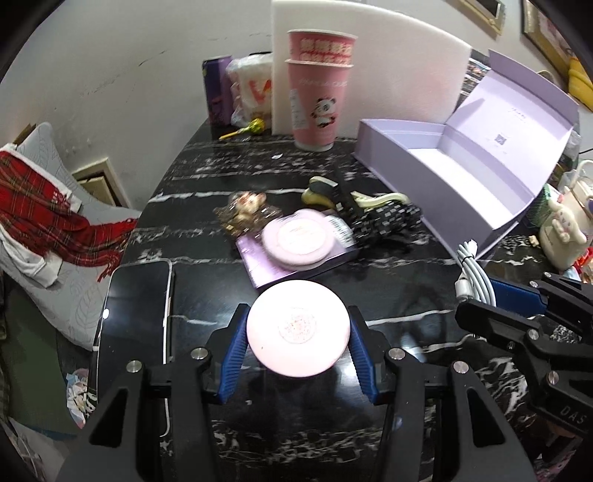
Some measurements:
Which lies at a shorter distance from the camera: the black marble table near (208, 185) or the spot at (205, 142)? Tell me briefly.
The black marble table near (208, 185) is the nearer one.
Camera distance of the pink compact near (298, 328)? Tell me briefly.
Its depth is about 10.0 centimeters.
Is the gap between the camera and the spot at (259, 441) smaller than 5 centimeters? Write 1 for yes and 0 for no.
0
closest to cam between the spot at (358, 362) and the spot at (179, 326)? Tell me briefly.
Closer: the spot at (358, 362)
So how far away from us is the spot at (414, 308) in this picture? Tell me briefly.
The spot at (414, 308) sits about 16.2 centimeters away.
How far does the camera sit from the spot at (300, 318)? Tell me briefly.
It's 10.3 centimeters away.
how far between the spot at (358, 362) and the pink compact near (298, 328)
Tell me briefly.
approx 3.1 centimeters
